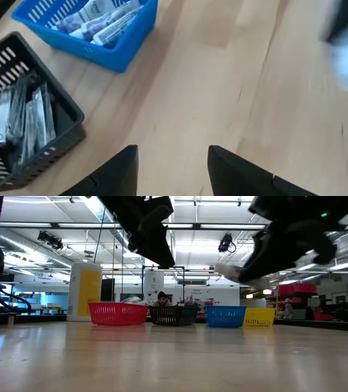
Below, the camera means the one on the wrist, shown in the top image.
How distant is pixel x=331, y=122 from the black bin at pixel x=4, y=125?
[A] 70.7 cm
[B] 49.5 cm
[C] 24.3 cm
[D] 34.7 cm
[D] 34.7 cm
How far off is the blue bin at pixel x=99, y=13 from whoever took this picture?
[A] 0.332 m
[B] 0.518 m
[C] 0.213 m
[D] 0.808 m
[A] 0.332 m
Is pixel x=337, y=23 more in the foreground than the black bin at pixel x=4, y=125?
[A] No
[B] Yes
[B] Yes
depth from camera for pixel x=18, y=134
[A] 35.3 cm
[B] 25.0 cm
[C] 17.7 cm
[B] 25.0 cm
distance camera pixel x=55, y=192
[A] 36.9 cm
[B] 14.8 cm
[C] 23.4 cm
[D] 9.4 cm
[C] 23.4 cm
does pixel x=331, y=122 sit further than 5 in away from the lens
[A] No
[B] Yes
[B] Yes
